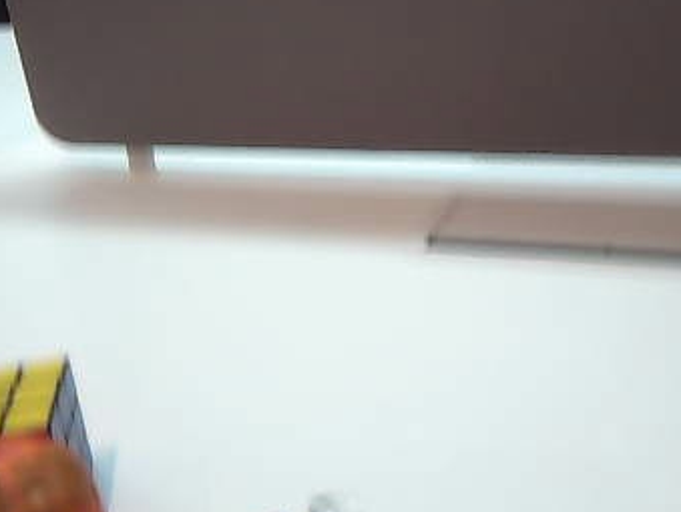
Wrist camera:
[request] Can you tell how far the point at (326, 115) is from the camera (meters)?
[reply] 0.743 meters from the camera.
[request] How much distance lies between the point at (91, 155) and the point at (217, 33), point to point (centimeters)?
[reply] I'd say 22.9 centimeters.
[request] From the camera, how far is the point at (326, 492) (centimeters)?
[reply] I'd say 40.1 centimeters.
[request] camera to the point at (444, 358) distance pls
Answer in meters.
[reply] Its depth is about 0.488 meters.
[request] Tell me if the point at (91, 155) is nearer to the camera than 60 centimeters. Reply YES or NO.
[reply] NO
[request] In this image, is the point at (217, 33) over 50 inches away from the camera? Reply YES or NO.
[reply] NO
